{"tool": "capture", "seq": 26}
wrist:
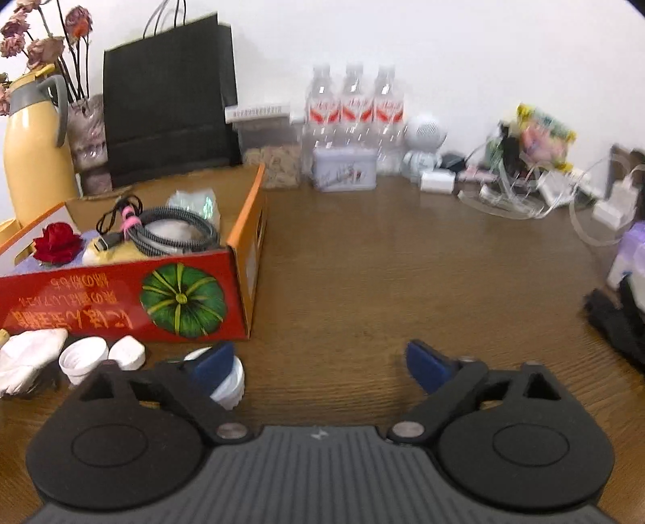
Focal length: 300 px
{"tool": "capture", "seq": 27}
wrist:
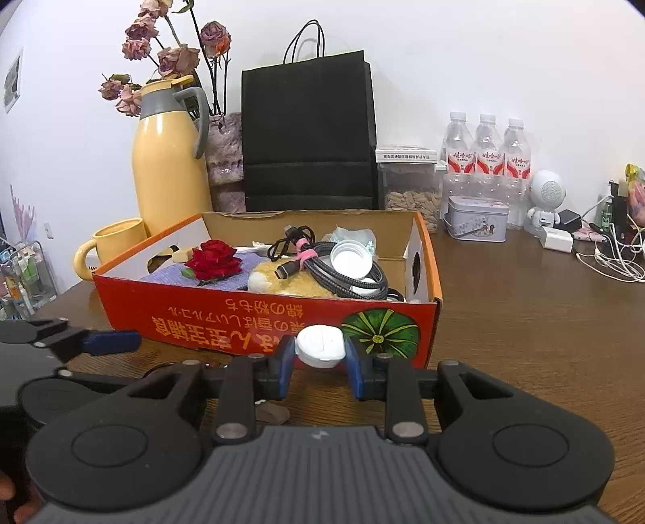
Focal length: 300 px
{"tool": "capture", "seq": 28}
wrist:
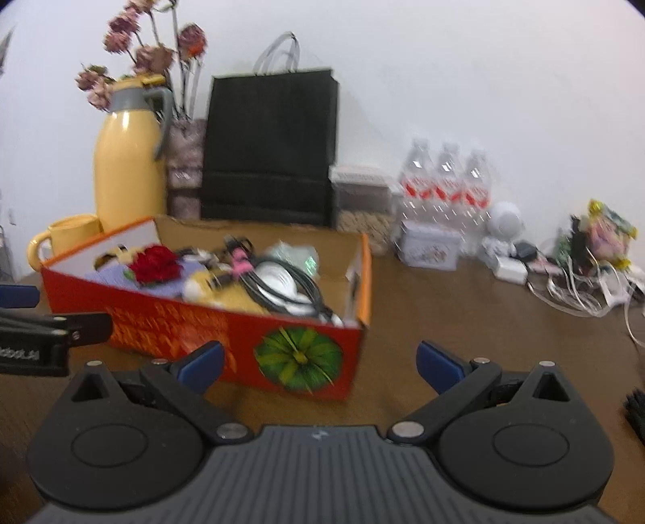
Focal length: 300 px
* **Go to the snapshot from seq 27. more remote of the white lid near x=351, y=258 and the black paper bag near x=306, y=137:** black paper bag
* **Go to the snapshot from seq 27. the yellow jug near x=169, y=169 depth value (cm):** 43.6
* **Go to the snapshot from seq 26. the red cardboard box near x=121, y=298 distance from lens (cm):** 16.8
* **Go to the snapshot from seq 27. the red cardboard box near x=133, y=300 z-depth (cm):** 24.3
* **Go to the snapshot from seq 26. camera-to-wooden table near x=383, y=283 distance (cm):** 25.7
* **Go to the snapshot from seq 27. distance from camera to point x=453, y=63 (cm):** 46.1
